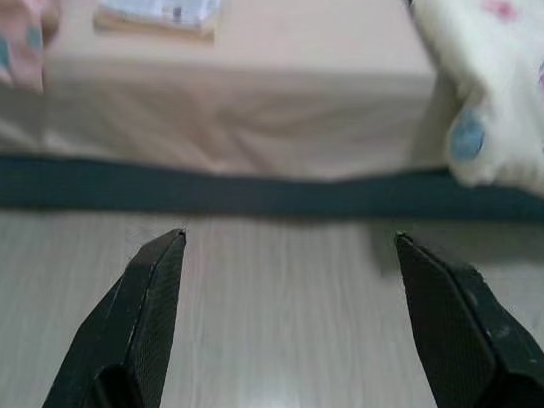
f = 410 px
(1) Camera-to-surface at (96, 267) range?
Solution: 85.5 cm from the camera.
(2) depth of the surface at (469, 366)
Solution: I'd estimate 7.6 cm.
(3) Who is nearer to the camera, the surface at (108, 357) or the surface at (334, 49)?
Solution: The surface at (108, 357) is nearer the lens.
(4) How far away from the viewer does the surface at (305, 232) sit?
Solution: Close to 98.4 cm.
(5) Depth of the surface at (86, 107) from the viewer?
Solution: Approximately 66.3 cm.
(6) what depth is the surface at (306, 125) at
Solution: Roughly 72.3 cm.
